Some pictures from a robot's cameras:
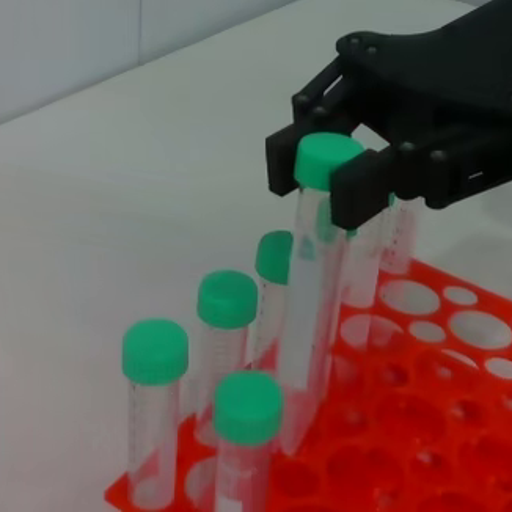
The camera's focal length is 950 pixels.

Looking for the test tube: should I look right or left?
left
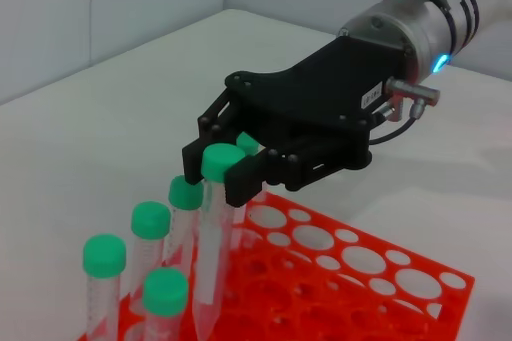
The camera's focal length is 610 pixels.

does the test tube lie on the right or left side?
left
